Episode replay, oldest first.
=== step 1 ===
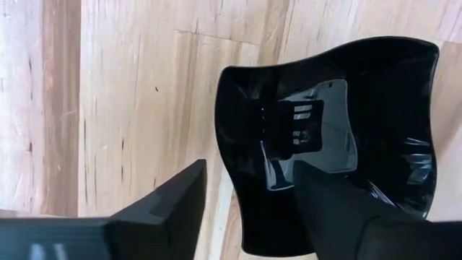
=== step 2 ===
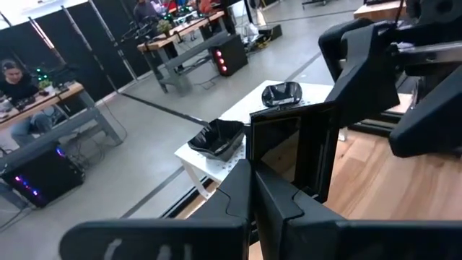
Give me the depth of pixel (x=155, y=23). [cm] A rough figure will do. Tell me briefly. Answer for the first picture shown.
In camera coordinates, pixel (x=155, y=23) has a depth of 11cm.
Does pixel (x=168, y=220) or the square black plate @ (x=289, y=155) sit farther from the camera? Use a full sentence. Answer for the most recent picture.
Of pixel (x=168, y=220) and the square black plate @ (x=289, y=155), the camera is farther from the square black plate @ (x=289, y=155).
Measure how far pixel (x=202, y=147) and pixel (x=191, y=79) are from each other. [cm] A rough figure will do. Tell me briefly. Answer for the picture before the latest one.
Between pixel (x=202, y=147) and pixel (x=191, y=79), the distance is 4cm.
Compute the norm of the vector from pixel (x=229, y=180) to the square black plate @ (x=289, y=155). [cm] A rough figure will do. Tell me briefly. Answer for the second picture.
Pixel (x=229, y=180) and the square black plate @ (x=289, y=155) are 5cm apart.
